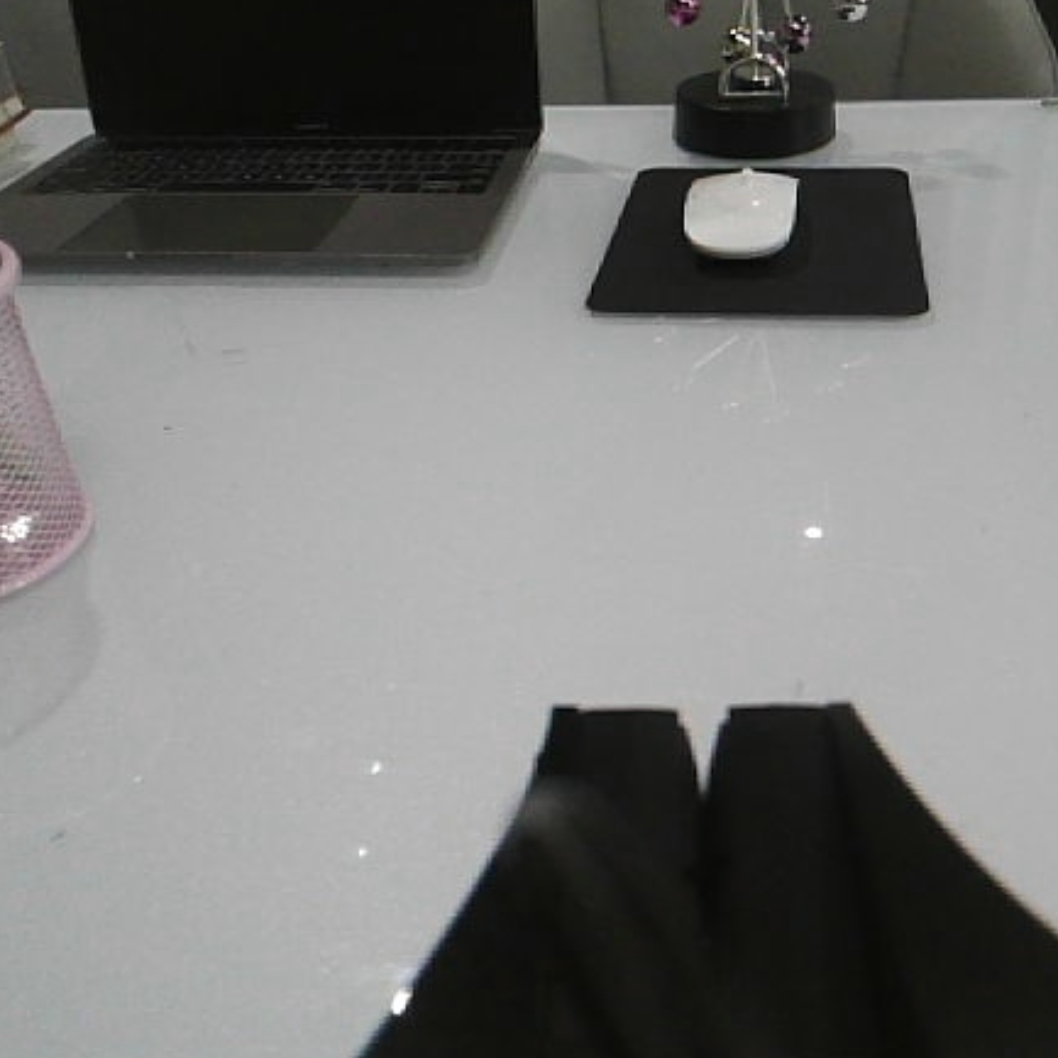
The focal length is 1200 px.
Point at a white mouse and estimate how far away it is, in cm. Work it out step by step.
Pixel: (736, 218)
Endpoints: (685, 213), (795, 213)
Size in the image = 795 - 685 = 110 px
Actual size ≈ 5.7 cm
Depth = focal length * actual size / size in the image = 1200 * 5.7 / 110 = 62.2 cm
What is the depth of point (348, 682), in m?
0.360
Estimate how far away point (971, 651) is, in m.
0.366
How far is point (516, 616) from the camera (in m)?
0.385
